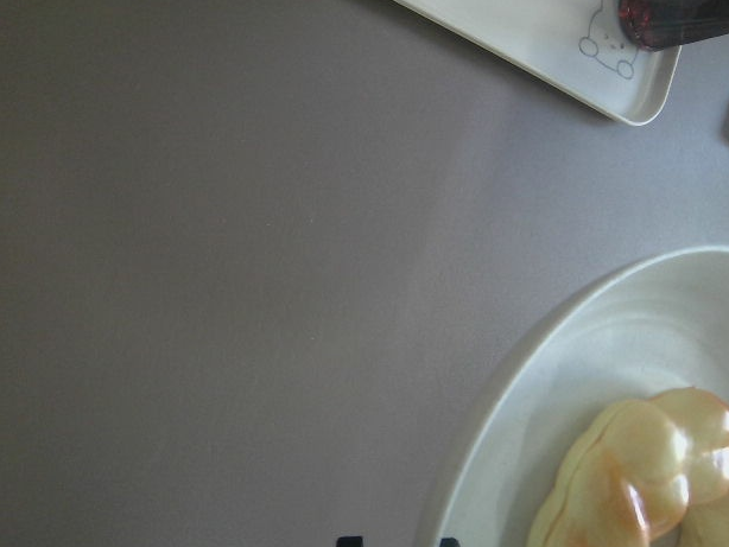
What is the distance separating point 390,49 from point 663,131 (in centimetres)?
25.4

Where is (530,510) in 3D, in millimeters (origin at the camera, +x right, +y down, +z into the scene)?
(51, 73, 169)

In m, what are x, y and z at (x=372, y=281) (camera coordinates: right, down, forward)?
(0.005, 0.005, 0.352)

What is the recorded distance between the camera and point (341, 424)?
0.358 metres

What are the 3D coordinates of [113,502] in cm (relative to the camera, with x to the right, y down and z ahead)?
(-13.8, 12.6, 30.1)

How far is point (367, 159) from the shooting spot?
0.339 meters

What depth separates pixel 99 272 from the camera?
0.282 meters

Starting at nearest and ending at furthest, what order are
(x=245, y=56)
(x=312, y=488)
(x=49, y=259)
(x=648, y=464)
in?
(x=648, y=464) < (x=49, y=259) < (x=245, y=56) < (x=312, y=488)

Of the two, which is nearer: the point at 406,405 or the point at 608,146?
the point at 406,405

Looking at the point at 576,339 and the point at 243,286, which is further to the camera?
the point at 243,286

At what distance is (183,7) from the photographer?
0.281m

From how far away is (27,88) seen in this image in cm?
25.7

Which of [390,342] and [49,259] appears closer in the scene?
[49,259]

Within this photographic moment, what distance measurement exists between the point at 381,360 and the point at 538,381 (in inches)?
8.10

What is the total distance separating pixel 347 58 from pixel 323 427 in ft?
0.744

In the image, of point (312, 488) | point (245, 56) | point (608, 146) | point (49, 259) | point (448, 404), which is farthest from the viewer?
point (608, 146)

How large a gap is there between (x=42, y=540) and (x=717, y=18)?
0.508 m

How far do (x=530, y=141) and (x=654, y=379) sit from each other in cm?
24.6

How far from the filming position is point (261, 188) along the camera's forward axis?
0.313 m

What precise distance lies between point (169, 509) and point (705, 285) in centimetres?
29.3

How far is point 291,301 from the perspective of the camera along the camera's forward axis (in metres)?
0.330

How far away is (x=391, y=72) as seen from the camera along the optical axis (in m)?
0.337

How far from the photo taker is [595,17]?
1.306ft
